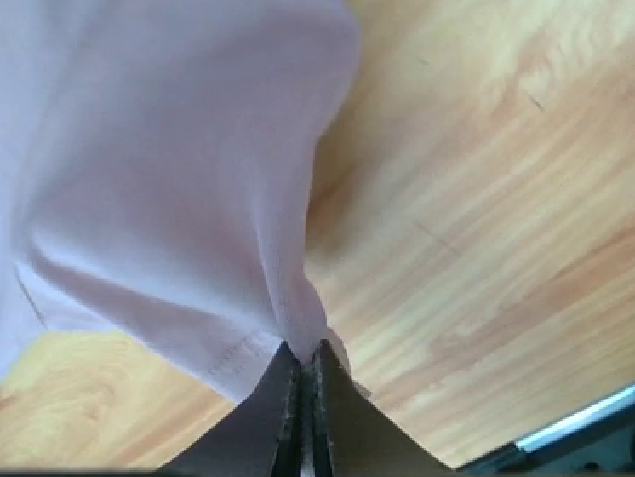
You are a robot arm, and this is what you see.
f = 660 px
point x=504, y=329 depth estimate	28.5 cm.
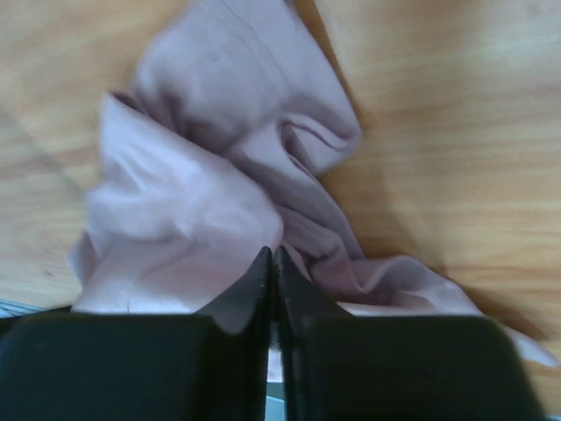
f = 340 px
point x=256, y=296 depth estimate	9.1 cm.
